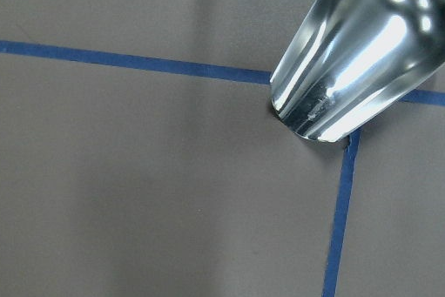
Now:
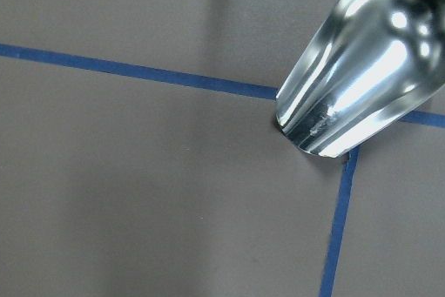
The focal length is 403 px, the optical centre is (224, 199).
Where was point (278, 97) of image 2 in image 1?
[272, 81]
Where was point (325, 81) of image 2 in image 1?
[321, 62]
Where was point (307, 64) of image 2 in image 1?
[302, 45]
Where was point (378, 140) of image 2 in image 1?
[380, 122]
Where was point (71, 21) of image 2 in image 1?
[57, 12]
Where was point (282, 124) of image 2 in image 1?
[278, 108]
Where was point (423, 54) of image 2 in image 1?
[425, 28]
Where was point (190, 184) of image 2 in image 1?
[185, 175]
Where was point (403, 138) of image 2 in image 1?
[407, 119]
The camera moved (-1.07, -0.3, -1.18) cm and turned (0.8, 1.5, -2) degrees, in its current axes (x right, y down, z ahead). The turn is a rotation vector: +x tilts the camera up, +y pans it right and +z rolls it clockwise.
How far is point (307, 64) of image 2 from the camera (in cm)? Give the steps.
Match in image 1: (302, 45)
Lens distortion: small
Without the rotation = (302, 45) rotated by (-0.8, -1.5, 2) degrees = (296, 55)
Shift in x = 296 - 307 = -11 px
Pixels from centre = 296 - 224 = 72 px
Depth = (focal length * move right - pixels from centre * move ahead) / shift = (403 * (-1.07) - 72 * (-1.18)) / (-11) = (-431.21 - (-84.96)) / (-11) = -346.25 / (-11) = 31.5 cm
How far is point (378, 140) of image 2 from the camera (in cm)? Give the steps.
Match in image 1: (380, 122)
Lens distortion: small
Without the rotation = (380, 122) rotated by (-0.8, -1.5, 2) degrees = (370, 134)
Shift in x = 370 - 378 = -8 px, too small to triangulate
Depth ≈ 32.9 cm
